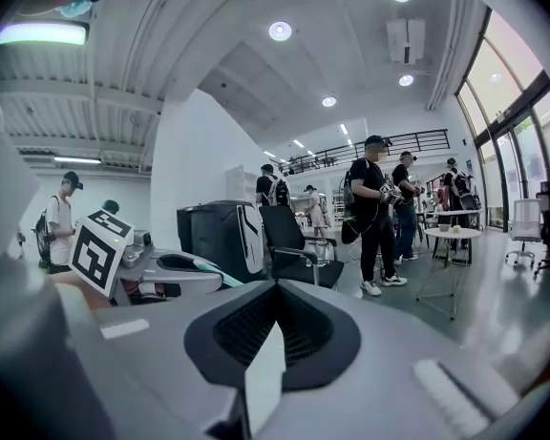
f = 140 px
Please report the distance between the lens and pixel [327, 108]. Answer in a sentence.
From the viewpoint of this photo, pixel [327, 108] is 16.2 ft away.
How far does the camera sit from pixel [231, 105]? Answer in a sentence.
The camera sees pixel [231, 105] at a depth of 16.9 ft.
Please report the distance between the lens and pixel [167, 282]. Answer in a sentence.
The camera is separated from pixel [167, 282] by 0.5 ft.
Where along the depth axis is pixel [234, 129], counting from the camera? Answer in a sentence.
In this image, the depth of pixel [234, 129] is roughly 10.3 ft.
what's the real distance pixel [231, 105] to pixel [327, 108]
Answer in a sentence.
The distance of pixel [231, 105] from pixel [327, 108] is about 13.8 ft.
